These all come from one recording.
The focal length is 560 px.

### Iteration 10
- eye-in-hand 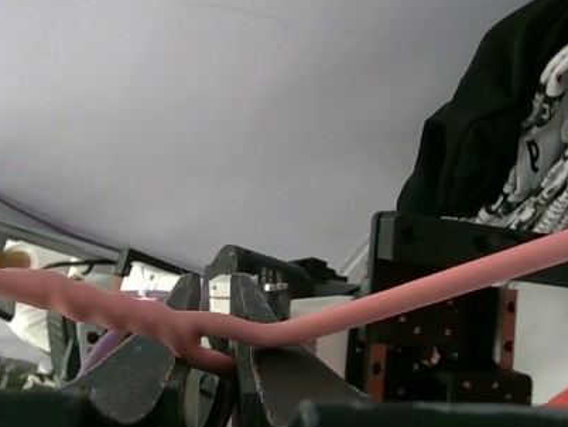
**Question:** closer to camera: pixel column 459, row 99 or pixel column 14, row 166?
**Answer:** pixel column 459, row 99

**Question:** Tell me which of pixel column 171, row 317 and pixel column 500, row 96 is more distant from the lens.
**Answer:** pixel column 500, row 96


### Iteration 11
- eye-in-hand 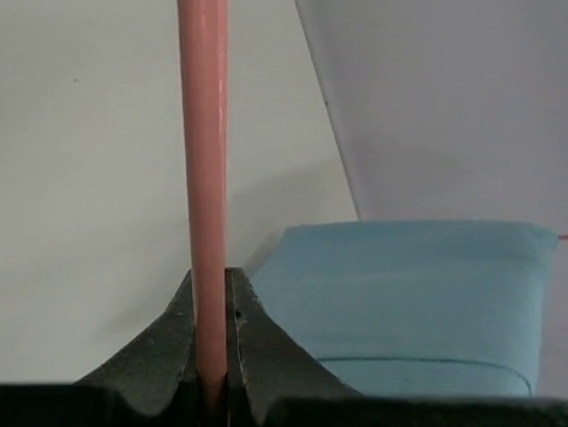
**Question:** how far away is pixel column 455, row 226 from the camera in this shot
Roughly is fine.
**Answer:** roughly 46cm

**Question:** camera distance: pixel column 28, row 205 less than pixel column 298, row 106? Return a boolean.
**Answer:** true

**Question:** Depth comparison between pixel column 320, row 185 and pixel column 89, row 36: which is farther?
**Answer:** pixel column 320, row 185

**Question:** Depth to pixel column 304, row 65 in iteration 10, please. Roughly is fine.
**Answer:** roughly 70cm


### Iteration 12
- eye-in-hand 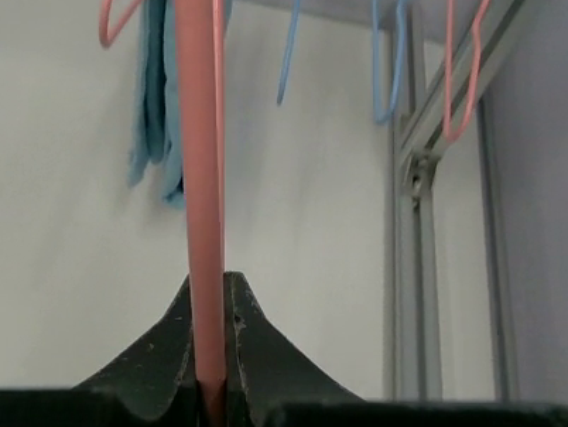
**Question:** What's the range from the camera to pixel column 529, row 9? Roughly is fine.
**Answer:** roughly 47cm

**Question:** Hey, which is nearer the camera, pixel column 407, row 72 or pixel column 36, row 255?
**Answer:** pixel column 36, row 255

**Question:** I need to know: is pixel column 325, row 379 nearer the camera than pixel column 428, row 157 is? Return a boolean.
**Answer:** true

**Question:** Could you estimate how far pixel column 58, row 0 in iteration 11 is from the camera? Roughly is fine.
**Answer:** roughly 44cm

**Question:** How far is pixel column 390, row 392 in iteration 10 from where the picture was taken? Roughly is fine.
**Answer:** roughly 28cm

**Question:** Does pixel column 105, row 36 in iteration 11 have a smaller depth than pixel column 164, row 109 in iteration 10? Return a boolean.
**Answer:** true

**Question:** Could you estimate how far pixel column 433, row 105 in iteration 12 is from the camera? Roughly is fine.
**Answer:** roughly 58cm

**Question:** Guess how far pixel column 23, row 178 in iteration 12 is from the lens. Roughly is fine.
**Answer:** roughly 60cm

